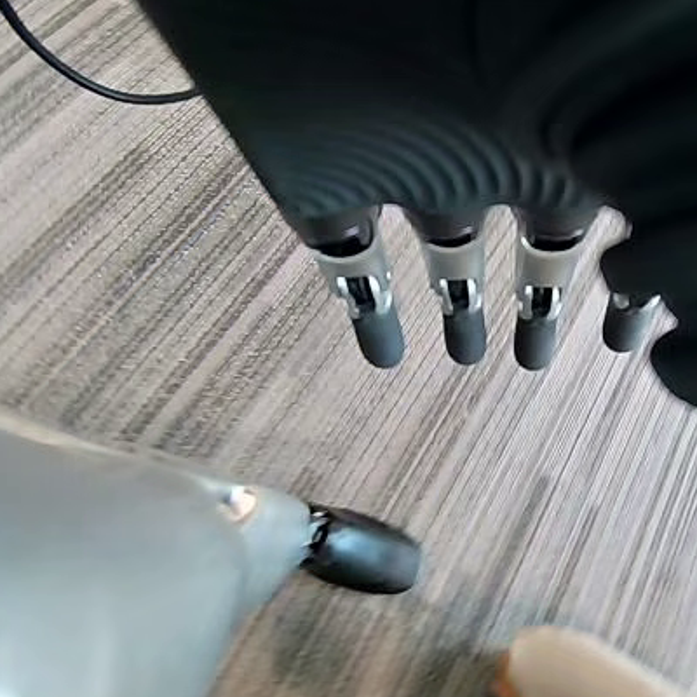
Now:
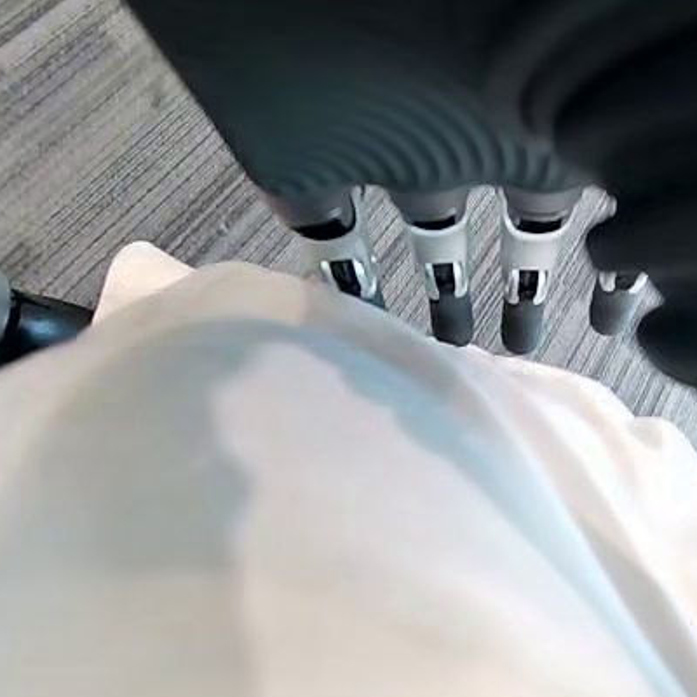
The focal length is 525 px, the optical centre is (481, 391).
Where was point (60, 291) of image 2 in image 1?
[342, 508]
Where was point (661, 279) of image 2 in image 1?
on the gripper
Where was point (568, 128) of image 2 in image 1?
on the gripper
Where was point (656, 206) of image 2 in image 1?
on the gripper
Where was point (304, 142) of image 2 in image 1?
on the gripper
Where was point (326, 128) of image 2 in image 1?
on the gripper
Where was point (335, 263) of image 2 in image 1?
on the gripper
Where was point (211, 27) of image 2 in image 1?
on the gripper
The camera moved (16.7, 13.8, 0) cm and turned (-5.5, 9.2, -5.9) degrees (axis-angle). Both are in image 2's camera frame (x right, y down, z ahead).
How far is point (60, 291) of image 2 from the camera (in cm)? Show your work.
Match in image 1: (342, 508)
Lens distortion: small
Without the rotation = (342, 508) rotated by (5.5, -9.2, 5.9) degrees = (241, 441)
Shift in x = 241 - 60 = 181 px
Pixels from centre = 241 - 481 = -240 px
Depth = (focal length * move right - pixels from centre * move ahead) / shift = (525 * 16.7 - (-240) * 0) / 181 = (8767.5 - 0) / 181 = 8767.5 / 181 = 48.4 cm
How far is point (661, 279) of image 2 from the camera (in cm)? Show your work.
Match in image 1: it moves with the camera, so can't triangulate
Estimated depth ≈ 6.2 cm
